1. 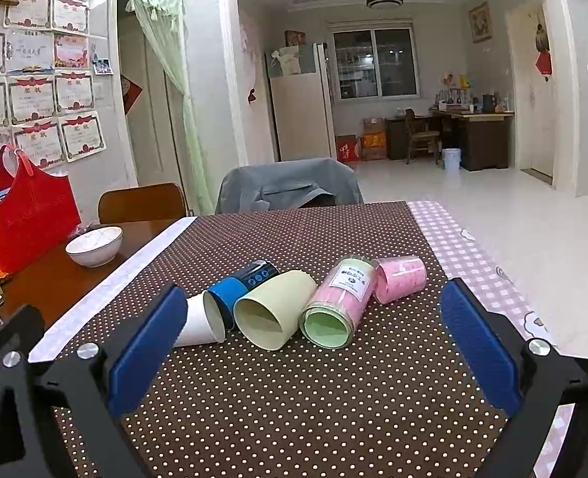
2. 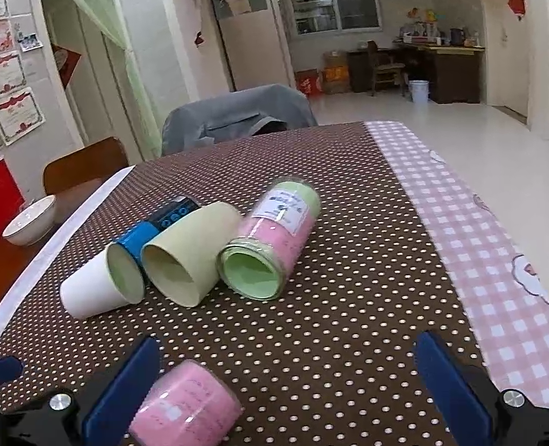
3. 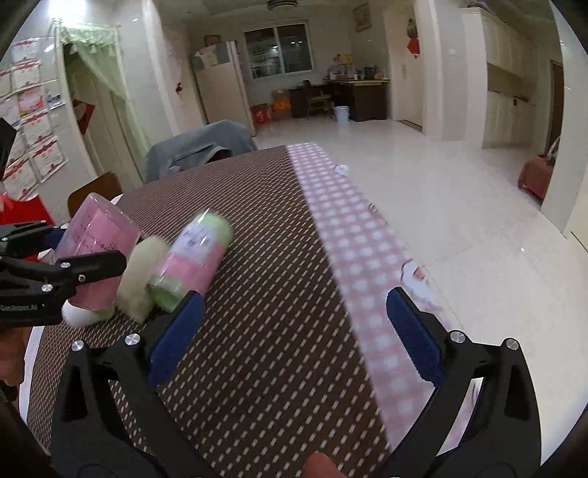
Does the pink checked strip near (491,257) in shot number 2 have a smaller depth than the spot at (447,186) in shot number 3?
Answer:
Yep.
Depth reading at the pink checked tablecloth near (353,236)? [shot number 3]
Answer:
12.0 in.
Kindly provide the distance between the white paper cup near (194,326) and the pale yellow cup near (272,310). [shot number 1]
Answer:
4.2 in.
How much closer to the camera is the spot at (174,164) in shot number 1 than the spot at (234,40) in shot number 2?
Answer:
36.3 in.
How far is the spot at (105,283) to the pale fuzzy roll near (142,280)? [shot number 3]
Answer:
4.7 in.
